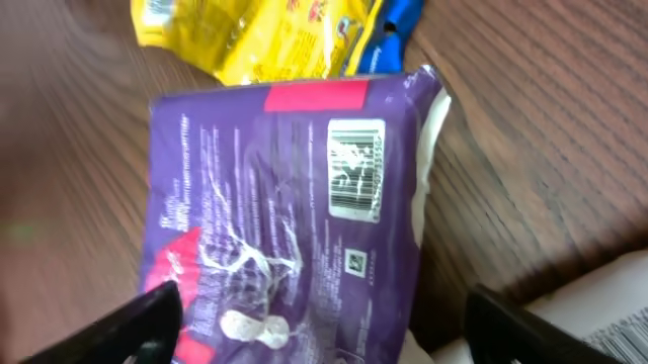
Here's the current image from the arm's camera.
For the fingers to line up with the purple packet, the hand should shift 1.1cm left.
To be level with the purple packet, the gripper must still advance 3.4cm.
